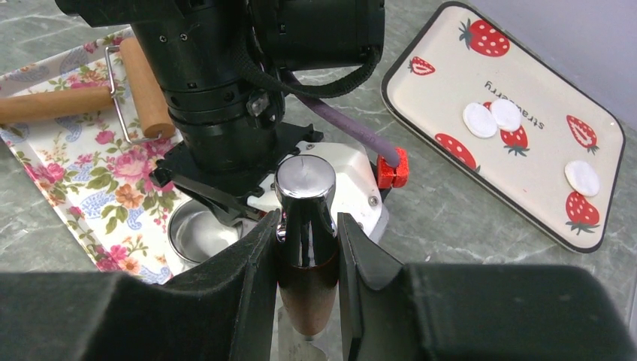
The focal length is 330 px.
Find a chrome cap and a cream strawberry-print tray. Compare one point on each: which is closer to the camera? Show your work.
Chrome cap: pixel (304, 180), depth: about 10.4 cm
Cream strawberry-print tray: pixel (540, 203), depth: about 42.9 cm
Depths: 10.4 < 42.9
Answer: chrome cap
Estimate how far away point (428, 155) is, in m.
0.41
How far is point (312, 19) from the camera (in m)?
0.14
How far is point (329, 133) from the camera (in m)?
0.39
